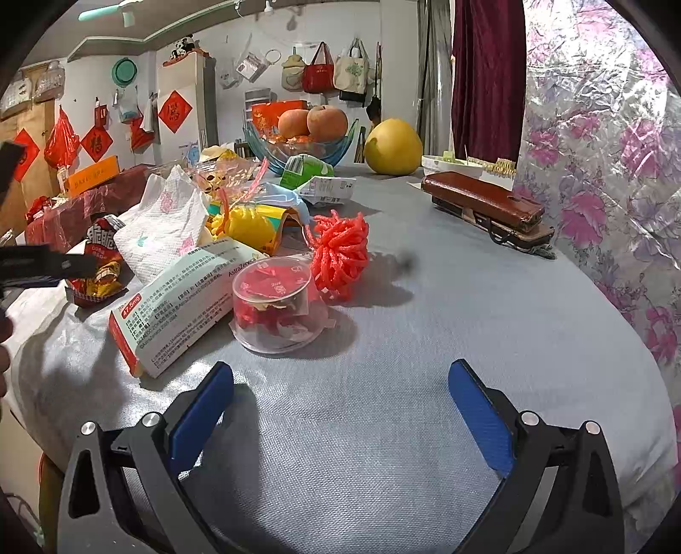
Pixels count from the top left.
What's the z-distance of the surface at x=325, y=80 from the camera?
~171.2 cm

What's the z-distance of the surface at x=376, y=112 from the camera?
~189.4 cm

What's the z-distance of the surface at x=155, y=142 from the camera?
~200.1 cm

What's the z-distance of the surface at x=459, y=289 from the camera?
~17.5 cm

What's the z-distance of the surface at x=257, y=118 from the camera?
~171.0 cm

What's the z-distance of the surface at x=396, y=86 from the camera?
~167.9 cm

